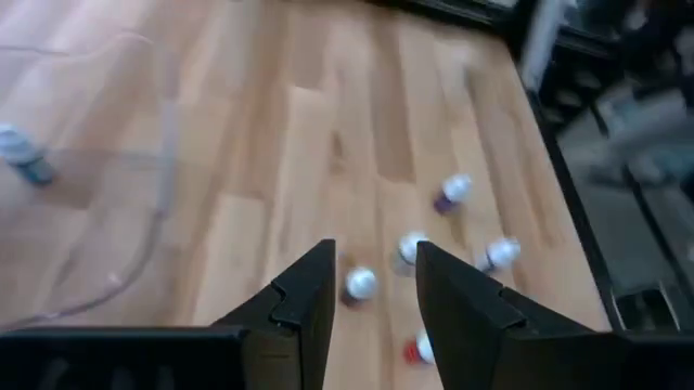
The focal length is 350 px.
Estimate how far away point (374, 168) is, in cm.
34.2
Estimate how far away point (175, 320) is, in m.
0.230
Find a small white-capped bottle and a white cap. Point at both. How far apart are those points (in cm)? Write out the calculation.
Small white-capped bottle: pixel (406, 255), depth ≈ 27.3 cm
White cap: pixel (362, 283), depth ≈ 24.1 cm
Difference in the image plane ≈ 3.8 cm
Depth difference = 27.3 − 24.1 = 3.2 cm
Straight-line distance = √(difference in the image plane² + depth difference²) = √(3.8² + 3.2²) = 5.0 cm
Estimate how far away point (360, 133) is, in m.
0.360
